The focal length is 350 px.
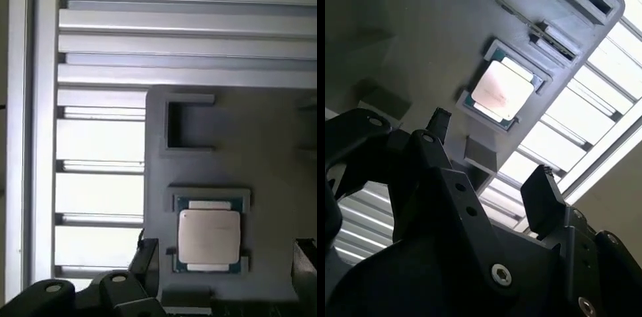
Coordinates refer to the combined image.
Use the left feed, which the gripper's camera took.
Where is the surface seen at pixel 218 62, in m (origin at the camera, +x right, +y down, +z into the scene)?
(0.044, -0.070, 0.253)

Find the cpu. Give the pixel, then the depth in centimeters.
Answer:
(209, 237), 24.2 centimeters

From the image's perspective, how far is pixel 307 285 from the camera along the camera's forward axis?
124mm

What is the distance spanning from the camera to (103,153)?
0.267 meters

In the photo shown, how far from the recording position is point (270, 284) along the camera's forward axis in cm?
25.5

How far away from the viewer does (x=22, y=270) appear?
11.02 inches

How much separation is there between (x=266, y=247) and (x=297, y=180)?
0.054 meters

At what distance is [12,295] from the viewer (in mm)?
281

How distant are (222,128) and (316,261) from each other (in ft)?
0.466

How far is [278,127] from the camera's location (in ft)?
0.807

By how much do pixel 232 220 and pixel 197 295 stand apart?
61 millimetres

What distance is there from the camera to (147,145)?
0.258 m

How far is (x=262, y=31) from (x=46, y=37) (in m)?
0.159

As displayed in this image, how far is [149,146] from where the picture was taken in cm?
25.7

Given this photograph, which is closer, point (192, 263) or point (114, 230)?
point (192, 263)

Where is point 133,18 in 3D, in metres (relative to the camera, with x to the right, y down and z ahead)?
(-0.018, -0.103, 0.257)

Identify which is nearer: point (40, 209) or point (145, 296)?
point (145, 296)
